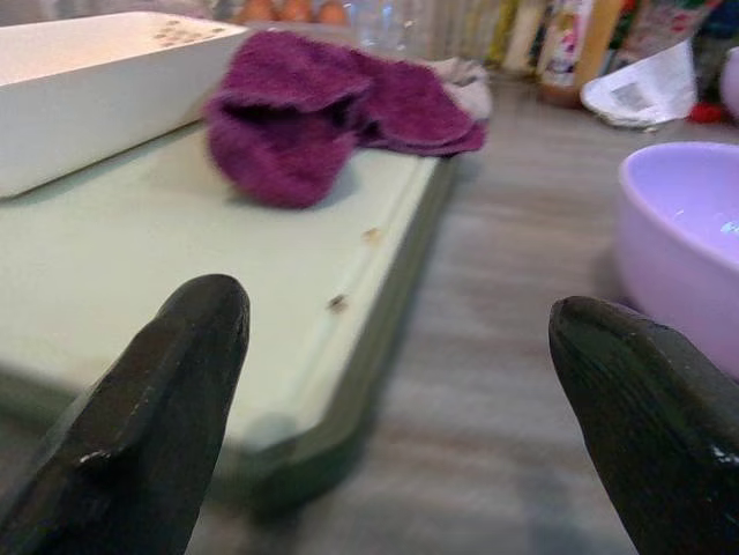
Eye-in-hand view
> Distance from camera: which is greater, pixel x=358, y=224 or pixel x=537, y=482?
pixel x=358, y=224
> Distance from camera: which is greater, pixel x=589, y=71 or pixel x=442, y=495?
pixel x=589, y=71
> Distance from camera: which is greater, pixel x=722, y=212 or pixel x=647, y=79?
pixel x=647, y=79
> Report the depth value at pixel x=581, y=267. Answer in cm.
approximately 25 cm
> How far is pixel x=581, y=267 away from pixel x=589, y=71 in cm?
approximately 31 cm
